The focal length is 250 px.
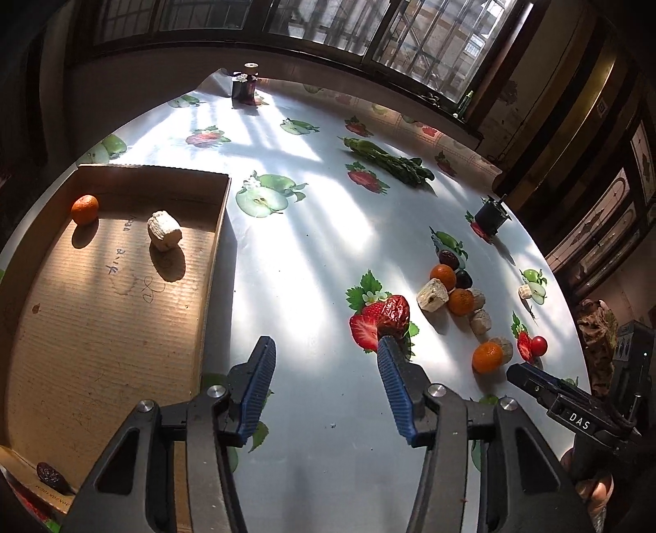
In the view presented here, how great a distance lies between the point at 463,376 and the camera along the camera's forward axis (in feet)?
0.71

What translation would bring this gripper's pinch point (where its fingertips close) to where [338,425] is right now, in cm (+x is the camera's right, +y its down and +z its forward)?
(0.8, 7.2, 2.7)

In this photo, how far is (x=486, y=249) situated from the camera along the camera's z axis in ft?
1.31

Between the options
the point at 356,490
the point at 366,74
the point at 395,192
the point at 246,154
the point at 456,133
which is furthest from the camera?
the point at 456,133

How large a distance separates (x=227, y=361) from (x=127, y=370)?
0.250 ft

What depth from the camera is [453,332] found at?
246mm

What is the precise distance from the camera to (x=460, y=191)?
0.53m

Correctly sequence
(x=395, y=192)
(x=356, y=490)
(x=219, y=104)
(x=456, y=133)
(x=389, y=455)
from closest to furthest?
1. (x=356, y=490)
2. (x=389, y=455)
3. (x=395, y=192)
4. (x=219, y=104)
5. (x=456, y=133)

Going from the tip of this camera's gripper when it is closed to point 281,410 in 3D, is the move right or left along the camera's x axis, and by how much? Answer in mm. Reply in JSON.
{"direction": "left", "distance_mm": 31}

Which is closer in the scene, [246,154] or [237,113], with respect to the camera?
[246,154]

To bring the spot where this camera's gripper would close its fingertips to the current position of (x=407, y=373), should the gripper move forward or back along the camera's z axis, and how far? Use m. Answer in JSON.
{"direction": "back", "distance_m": 0.045}

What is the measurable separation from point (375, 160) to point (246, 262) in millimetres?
341

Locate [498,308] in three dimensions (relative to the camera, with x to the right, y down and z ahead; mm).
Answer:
(252, 47, 305)

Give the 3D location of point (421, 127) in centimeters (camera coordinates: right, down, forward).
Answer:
(25.3, -39.8, 55.8)

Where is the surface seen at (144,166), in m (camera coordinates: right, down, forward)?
(-0.184, -0.110, 0.187)

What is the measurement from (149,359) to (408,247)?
11.76 inches

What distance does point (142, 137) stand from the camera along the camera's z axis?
0.27 meters

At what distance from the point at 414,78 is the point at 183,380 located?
1.53m

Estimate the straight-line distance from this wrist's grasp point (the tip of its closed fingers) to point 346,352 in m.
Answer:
0.07

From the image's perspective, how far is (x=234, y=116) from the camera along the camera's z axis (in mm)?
396

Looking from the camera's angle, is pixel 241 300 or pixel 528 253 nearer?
pixel 241 300

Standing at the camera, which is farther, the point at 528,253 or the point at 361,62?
the point at 361,62

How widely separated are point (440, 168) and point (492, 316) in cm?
45.3

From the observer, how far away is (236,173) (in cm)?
28.5

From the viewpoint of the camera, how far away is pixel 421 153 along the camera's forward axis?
1.933 feet

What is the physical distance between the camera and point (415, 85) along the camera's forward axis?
0.99 m

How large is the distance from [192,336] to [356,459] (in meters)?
0.15
